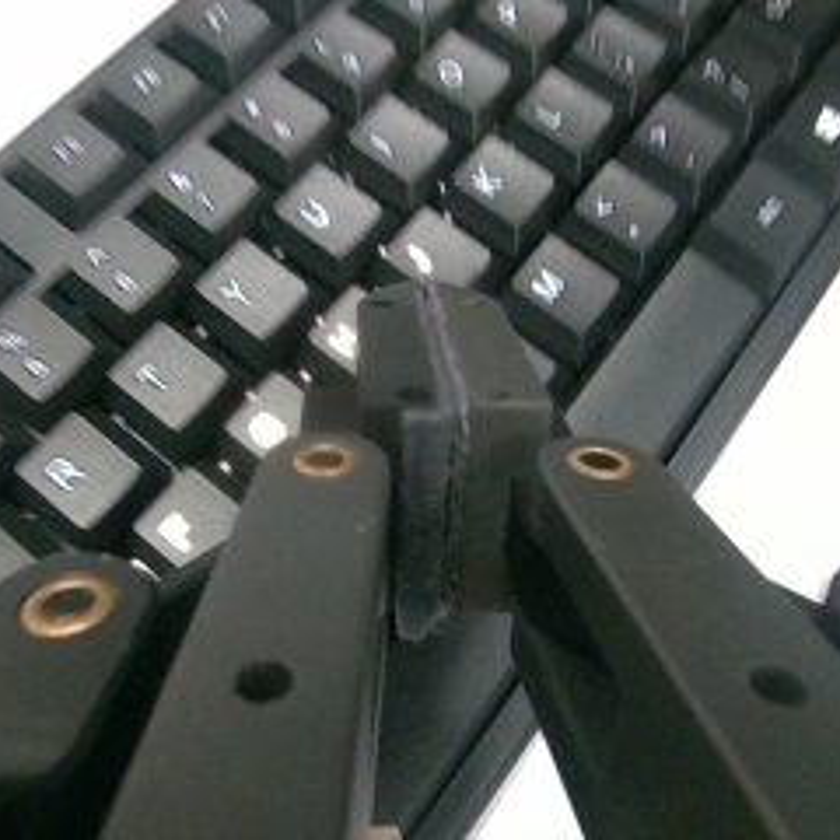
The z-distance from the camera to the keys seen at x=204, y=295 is 12 centimeters.
